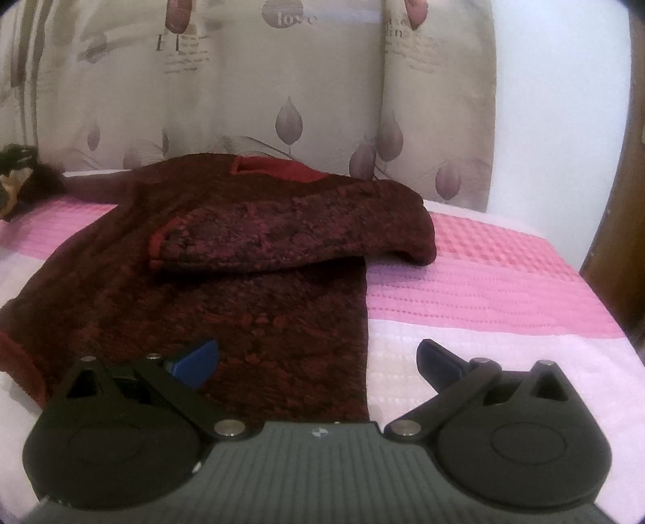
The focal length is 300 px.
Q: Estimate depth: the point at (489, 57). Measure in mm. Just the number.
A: 384
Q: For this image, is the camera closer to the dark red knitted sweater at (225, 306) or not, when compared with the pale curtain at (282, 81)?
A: Yes
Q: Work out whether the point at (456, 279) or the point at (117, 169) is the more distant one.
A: point at (117, 169)
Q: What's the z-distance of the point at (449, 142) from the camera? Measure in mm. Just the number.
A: 493
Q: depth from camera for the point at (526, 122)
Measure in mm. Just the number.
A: 443
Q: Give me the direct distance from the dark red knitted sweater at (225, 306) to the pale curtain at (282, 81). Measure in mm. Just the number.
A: 450
